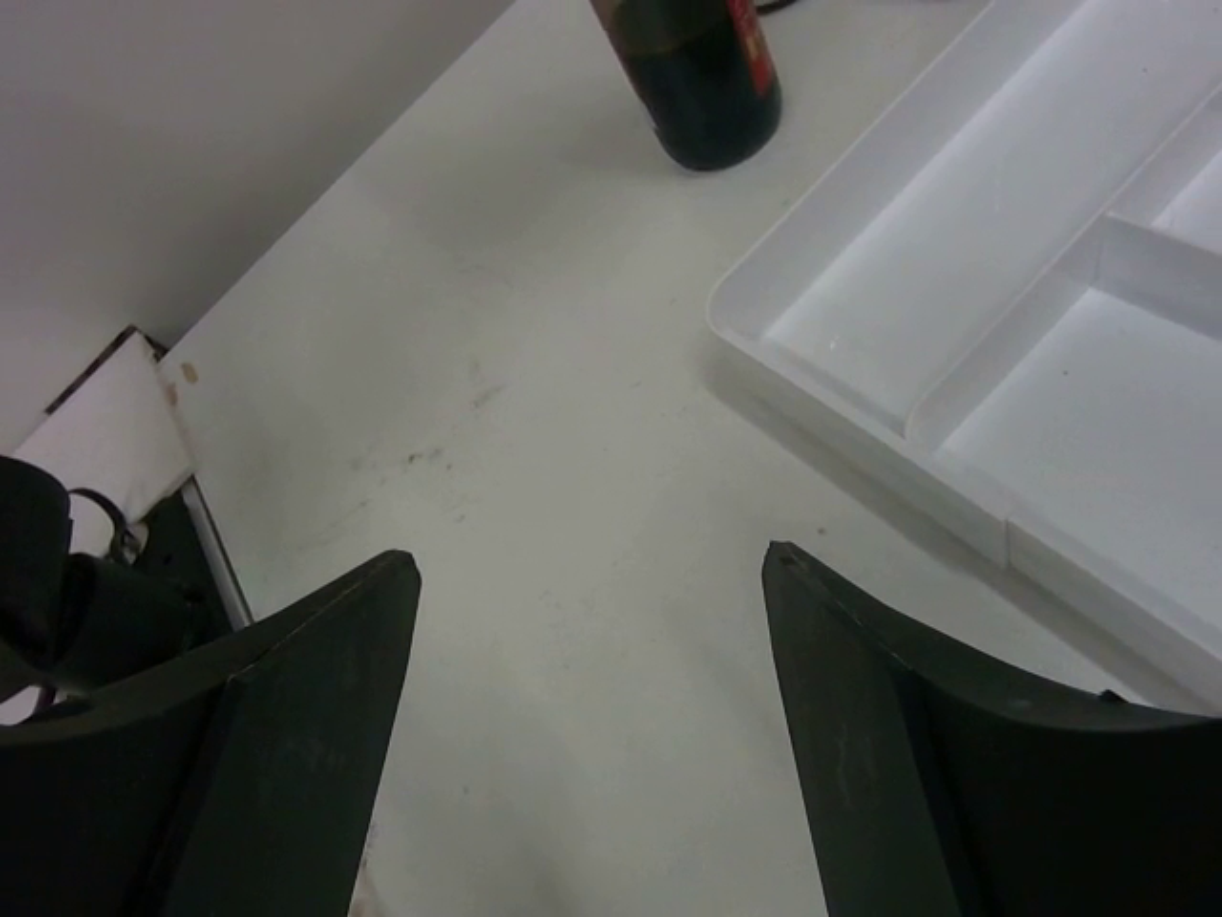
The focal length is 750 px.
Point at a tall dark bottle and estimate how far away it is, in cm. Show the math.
Pixel: (694, 56)
Opposite edges: (638, 94), (762, 35)
Apparent size = √((762 − 638)² + (94 − 35)²) = 137 px
Physical size ≈ 6.1 cm
Distance = focal length × physical size ÷ apparent size = 750 × 6.1 ÷ 137 = 33.4 cm
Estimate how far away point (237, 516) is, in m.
0.420
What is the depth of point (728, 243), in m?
0.348
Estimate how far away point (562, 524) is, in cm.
31.8
